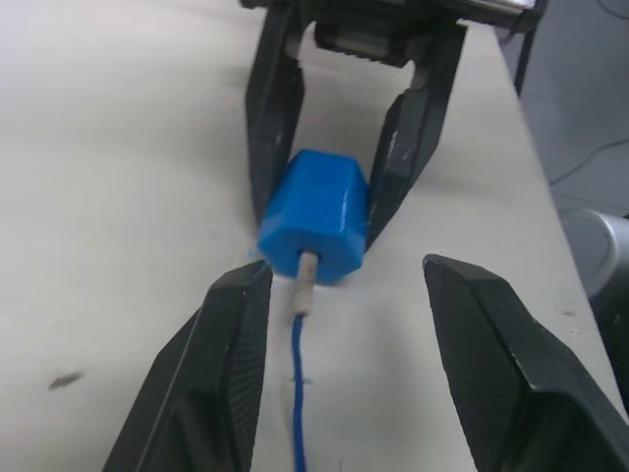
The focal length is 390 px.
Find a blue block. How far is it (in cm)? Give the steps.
Pixel: (317, 206)
Opposite edges: (268, 207), (366, 224)
Size in the image = sqrt((366 - 268)^2 + (224 - 207)^2) = 99 px
Actual size: about 3.0 cm
Distance = focal length * actual size / size in the image = 390 * 3.0 / 99 = 11.8 cm
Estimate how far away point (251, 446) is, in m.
0.071
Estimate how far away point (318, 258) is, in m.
0.115
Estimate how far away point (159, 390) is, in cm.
5.9
